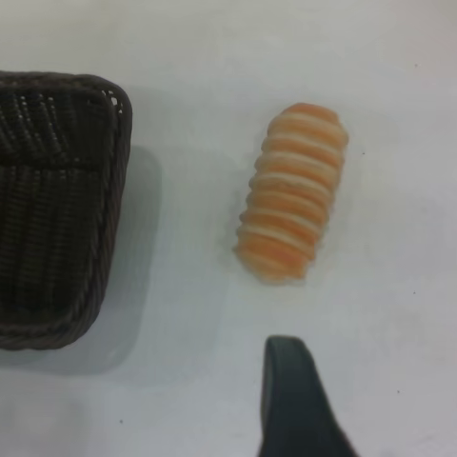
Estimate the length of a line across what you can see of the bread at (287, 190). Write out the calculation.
True size: about 5.9 cm
Edge pixels: (251, 180), (331, 204)
Size in the image = sqrt((331 - 251)^2 + (204 - 180)^2) = 84 px
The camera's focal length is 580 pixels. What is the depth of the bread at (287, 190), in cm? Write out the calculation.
Distance from the camera = focal length * true size / size in the image = 580 * 5.9 / 84 = 40.7 cm
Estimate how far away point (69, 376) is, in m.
0.434
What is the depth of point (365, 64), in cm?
50.0
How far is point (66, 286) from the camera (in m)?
0.447
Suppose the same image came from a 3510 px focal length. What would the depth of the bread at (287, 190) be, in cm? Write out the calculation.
Distance from the camera = focal length * true size / size in the image = 3510 * 5.9 / 84 = 246.5 cm
